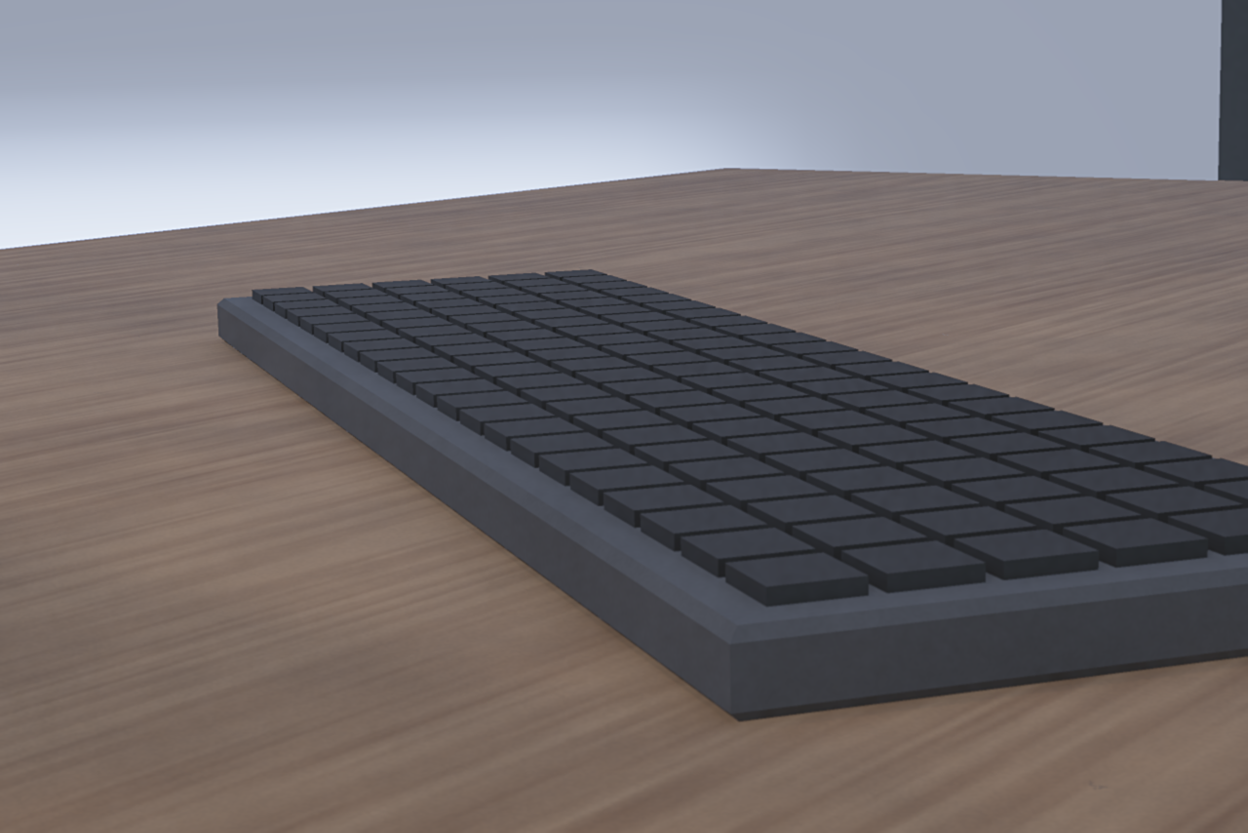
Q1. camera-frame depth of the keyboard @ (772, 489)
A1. 398 millimetres

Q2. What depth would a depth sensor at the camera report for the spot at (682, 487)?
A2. 402 millimetres

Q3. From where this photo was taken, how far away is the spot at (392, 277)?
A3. 899 millimetres

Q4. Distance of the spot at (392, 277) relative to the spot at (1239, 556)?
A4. 579 millimetres

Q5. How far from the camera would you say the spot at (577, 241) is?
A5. 1027 millimetres

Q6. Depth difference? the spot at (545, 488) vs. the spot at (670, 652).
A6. 75 millimetres

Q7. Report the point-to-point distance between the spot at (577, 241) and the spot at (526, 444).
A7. 587 millimetres

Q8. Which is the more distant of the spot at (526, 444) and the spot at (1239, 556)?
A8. The spot at (526, 444)

